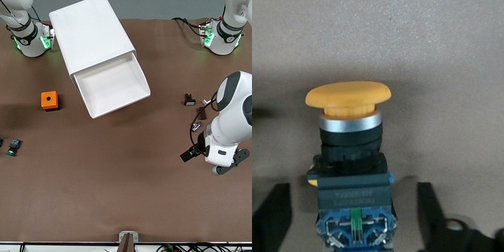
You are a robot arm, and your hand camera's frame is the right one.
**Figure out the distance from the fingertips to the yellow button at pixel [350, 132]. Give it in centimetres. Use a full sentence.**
Right now, the yellow button at pixel [350, 132] is 4.3 centimetres from the gripper tips.

